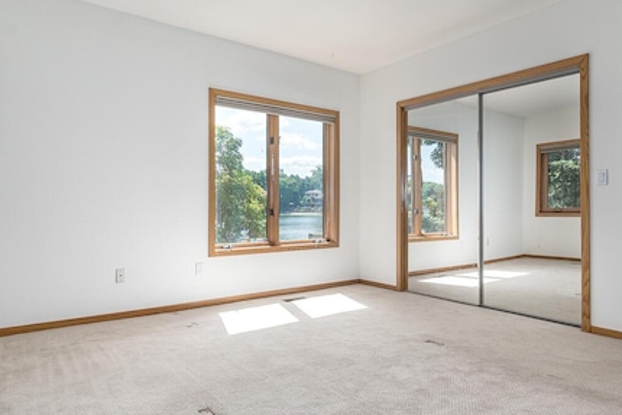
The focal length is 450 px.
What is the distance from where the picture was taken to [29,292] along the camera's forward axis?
348 cm

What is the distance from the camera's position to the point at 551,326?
3576 millimetres

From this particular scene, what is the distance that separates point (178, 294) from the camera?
4192 millimetres

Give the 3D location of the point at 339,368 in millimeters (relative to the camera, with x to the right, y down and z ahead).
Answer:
(172, 972, 2677)

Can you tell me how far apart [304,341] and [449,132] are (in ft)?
10.2

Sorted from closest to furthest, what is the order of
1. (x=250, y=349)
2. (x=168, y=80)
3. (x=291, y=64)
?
(x=250, y=349) → (x=168, y=80) → (x=291, y=64)

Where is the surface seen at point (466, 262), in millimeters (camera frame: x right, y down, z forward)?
(1736, 614, 4908)

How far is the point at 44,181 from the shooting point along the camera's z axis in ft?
11.6

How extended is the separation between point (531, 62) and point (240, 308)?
340 cm

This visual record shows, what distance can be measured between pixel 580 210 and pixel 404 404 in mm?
2366

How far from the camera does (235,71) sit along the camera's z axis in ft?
15.0

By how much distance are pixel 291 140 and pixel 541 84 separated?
2557mm

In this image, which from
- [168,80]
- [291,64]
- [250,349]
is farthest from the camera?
[291,64]

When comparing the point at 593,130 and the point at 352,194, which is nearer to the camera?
the point at 593,130

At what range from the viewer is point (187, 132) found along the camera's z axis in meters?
4.24

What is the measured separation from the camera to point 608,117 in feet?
10.8

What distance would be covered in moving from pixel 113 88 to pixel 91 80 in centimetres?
17

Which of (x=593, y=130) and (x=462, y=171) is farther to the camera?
(x=462, y=171)

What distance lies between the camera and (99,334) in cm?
342

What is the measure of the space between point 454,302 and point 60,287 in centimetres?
360

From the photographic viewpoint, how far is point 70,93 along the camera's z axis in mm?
3660

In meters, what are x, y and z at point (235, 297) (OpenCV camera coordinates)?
(-0.77, 0.91, 4.53)

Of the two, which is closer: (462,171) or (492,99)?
(492,99)
